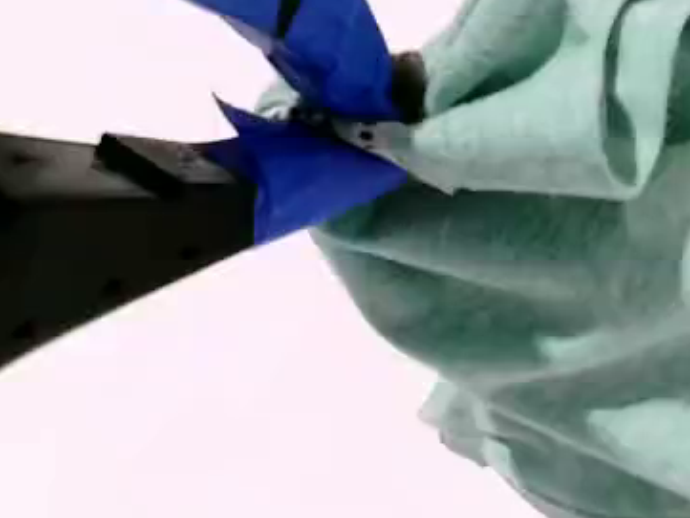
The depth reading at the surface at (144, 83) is 0.317 m.
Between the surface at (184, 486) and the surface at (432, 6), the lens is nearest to the surface at (432, 6).
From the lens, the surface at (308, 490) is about 0.224 m away.
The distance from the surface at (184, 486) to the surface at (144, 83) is 0.158 m.
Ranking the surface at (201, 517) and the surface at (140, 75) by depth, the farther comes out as the surface at (140, 75).
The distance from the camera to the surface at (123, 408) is 0.288 m.
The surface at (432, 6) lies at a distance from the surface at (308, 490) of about 0.144 m.
